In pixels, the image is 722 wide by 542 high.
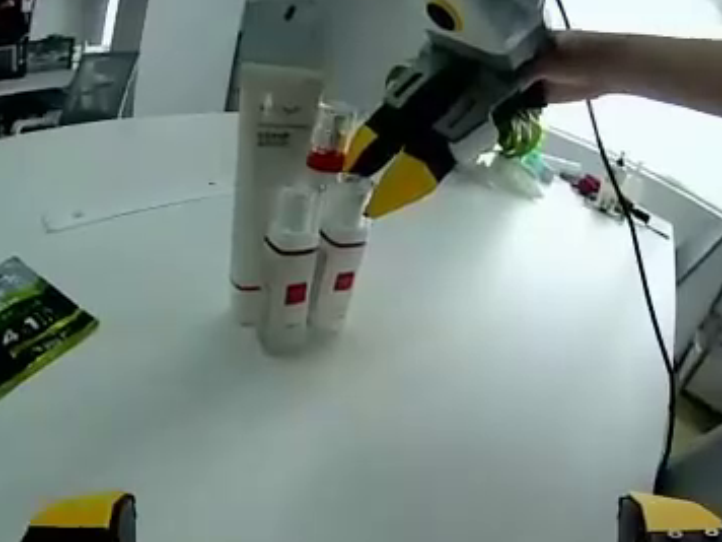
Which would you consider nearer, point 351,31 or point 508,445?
point 508,445

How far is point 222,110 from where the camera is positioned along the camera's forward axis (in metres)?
2.863

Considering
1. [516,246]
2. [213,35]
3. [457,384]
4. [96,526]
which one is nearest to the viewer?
[96,526]

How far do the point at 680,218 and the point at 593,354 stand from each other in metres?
2.025

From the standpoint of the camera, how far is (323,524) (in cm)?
18.5

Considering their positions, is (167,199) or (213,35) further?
(213,35)

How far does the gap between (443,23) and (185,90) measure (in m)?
2.862

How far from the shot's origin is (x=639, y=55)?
21.6 centimetres

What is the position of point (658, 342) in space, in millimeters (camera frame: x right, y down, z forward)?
(375, 82, 443)

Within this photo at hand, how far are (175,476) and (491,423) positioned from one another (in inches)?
8.12

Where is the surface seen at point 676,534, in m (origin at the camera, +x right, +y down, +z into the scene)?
(0.074, 0.060, 0.065)

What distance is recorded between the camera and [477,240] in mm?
587

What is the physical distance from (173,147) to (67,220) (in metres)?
0.355

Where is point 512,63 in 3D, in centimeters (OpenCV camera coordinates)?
(9.1, -13.0, 23.1)

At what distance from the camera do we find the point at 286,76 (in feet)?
0.801

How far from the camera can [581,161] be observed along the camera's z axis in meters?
2.117

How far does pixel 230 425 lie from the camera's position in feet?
0.753

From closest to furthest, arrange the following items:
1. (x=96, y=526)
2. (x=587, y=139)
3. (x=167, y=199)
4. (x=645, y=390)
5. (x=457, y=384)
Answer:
1. (x=96, y=526)
2. (x=457, y=384)
3. (x=645, y=390)
4. (x=167, y=199)
5. (x=587, y=139)

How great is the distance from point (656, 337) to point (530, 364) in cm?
25.7

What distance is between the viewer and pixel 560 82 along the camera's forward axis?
0.260 meters

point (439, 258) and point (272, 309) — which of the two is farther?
point (439, 258)

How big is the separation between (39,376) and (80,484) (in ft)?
0.302

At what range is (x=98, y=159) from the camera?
0.598 m
